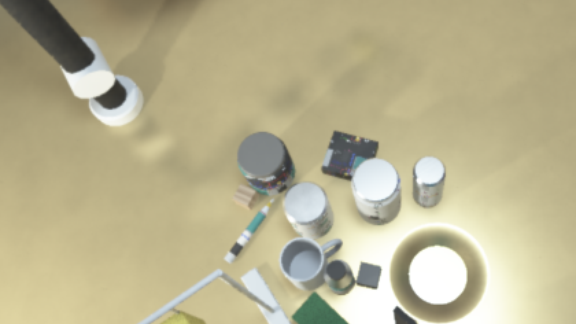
hey which is further back, the spot at (465, 308) or the spot at (162, 198)
the spot at (162, 198)
hey which is further back, the spot at (276, 59) or the spot at (354, 179)
the spot at (276, 59)
hey which is further back, the cube @ (369, 275) or the spot at (250, 8)
the spot at (250, 8)
hey which is further back, the spot at (216, 74) or the spot at (431, 280)
the spot at (216, 74)
